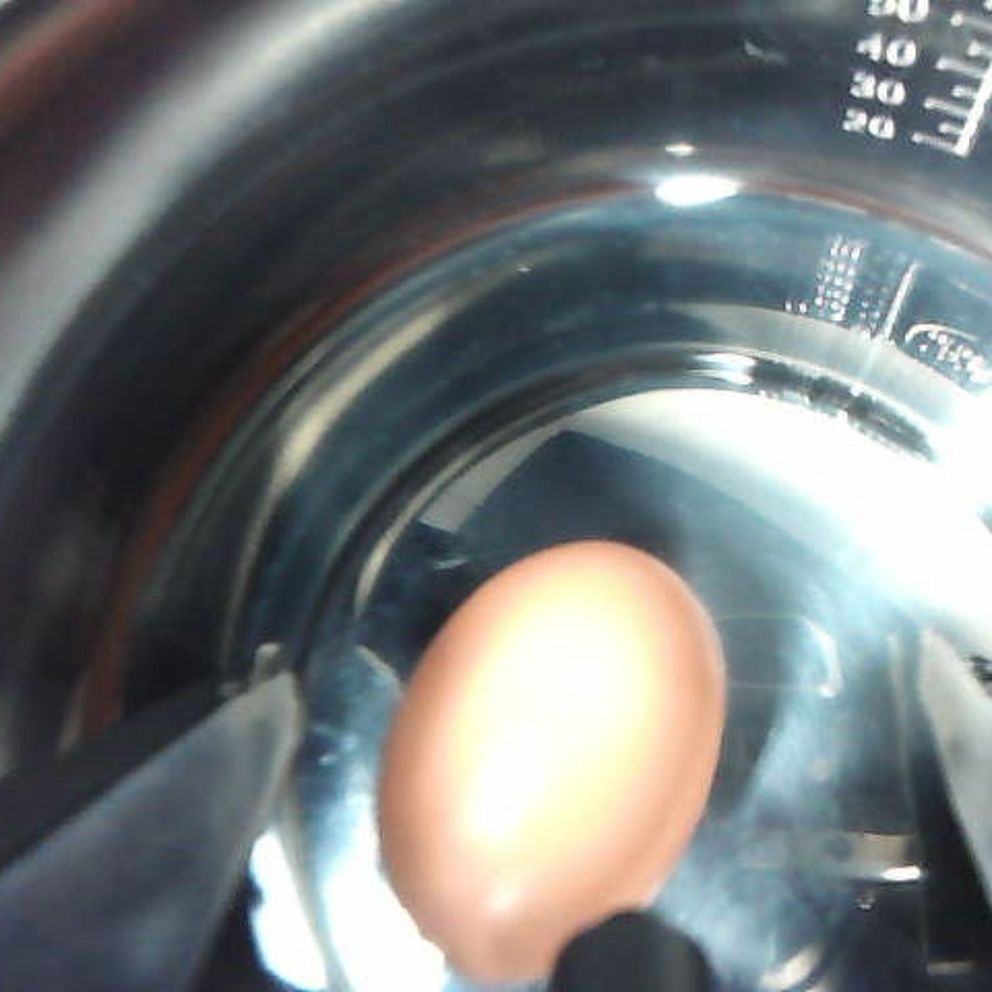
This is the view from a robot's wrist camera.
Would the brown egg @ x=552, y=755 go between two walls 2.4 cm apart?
No.
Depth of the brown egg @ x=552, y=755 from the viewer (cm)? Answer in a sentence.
The z-distance from the camera to the brown egg @ x=552, y=755 is 10.7 cm.
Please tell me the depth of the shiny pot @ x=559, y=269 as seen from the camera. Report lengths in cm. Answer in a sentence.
Along the camera's viewing axis, the shiny pot @ x=559, y=269 is 14.2 cm out.
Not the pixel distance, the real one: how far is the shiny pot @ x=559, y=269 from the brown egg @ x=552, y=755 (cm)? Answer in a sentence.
Measured point to point, the shiny pot @ x=559, y=269 and the brown egg @ x=552, y=755 are 7.3 cm apart.
